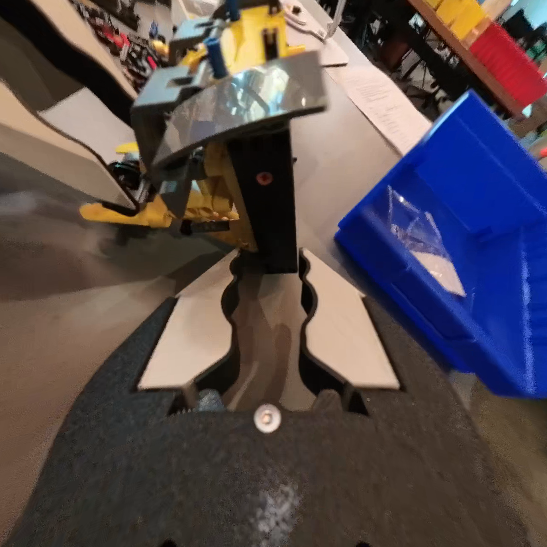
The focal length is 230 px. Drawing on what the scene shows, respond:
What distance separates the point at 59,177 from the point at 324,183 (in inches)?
9.08

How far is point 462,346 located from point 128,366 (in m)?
0.237

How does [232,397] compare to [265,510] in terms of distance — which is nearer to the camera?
[265,510]

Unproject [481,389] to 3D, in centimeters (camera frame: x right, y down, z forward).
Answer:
(124.0, 69.2, 137.1)

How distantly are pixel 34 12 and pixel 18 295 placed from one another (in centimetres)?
11.8

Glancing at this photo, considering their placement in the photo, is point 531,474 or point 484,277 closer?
point 484,277

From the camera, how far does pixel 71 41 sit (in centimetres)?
9.2

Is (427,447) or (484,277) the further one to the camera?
(484,277)

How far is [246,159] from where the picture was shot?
0.264ft

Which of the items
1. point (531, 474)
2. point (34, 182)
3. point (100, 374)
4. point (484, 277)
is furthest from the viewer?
point (531, 474)

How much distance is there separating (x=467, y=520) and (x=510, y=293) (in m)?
0.326

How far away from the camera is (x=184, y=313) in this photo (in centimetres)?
8.6

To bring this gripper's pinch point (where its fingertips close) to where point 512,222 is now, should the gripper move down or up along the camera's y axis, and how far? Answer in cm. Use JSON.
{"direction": "up", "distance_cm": 6.1}

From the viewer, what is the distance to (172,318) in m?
0.084

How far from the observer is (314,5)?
491 mm

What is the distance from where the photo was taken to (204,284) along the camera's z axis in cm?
10.1

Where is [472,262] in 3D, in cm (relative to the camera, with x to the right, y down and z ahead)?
(29.2, -1.6, 33.6)

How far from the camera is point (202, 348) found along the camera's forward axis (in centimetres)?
7.3

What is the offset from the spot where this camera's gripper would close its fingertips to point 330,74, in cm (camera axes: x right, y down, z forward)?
(9.5, -32.0, 23.2)

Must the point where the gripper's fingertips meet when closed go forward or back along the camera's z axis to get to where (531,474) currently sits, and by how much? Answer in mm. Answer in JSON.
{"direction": "forward", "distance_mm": 1140}

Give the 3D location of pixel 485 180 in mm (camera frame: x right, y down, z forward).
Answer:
(308, -136, 333)

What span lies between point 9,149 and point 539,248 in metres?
0.469

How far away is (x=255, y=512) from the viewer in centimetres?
4.0

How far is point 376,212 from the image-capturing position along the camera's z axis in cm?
27.0

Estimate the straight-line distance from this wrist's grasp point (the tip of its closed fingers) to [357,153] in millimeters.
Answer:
254

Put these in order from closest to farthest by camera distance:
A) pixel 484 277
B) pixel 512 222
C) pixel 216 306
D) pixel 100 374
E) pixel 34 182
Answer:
pixel 100 374
pixel 216 306
pixel 34 182
pixel 484 277
pixel 512 222

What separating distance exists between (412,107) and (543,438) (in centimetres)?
223.8
